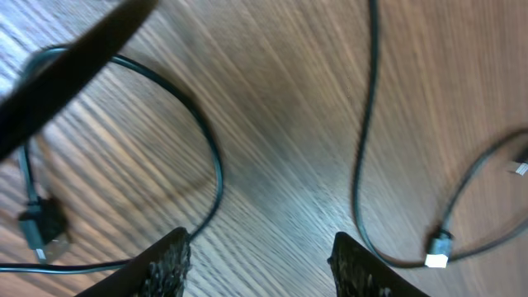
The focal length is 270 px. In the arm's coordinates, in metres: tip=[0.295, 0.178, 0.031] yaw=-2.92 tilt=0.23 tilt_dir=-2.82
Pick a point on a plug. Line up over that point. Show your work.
Plug: at (43, 222)
Spot straight below the gripper: (242, 178)
Gap right in the picture ≈ -0.090 m
Gap up in the picture ≈ -0.009 m
Picture right, in the arm's axes = (cos(yaw), sin(yaw)) = (cos(-2.92), sin(-2.92)) = (-0.976, -0.220)
Picture up, in the arm's axes = (-sin(yaw), cos(yaw)) = (0.220, -0.976)
Move = gap right × picture right + gap up × picture up = -0.090 × (-0.976, -0.220) + (-0.009) × (0.220, -0.976) = (0.086, 0.029) m
Target = tip + move = (0.295, 0.178) + (0.086, 0.029) = (0.381, 0.207) m
Length of the move = √(0.086² + 0.029²) = 0.091 m
Lined up already (within 0.02 m)? 0.091 ≥ 0.02, so no
